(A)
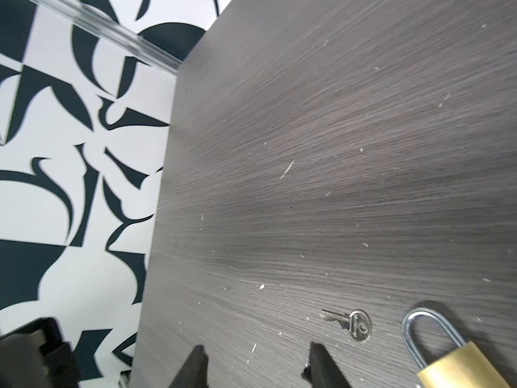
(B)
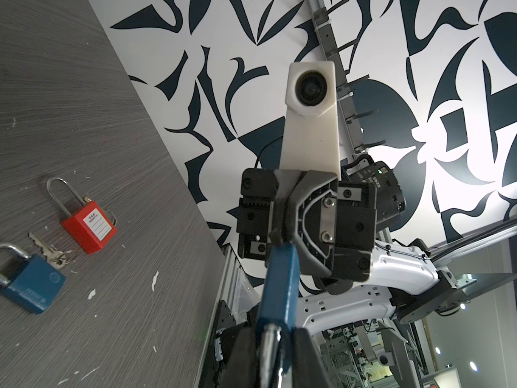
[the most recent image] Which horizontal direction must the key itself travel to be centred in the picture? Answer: Right
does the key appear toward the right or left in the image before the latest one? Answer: Right
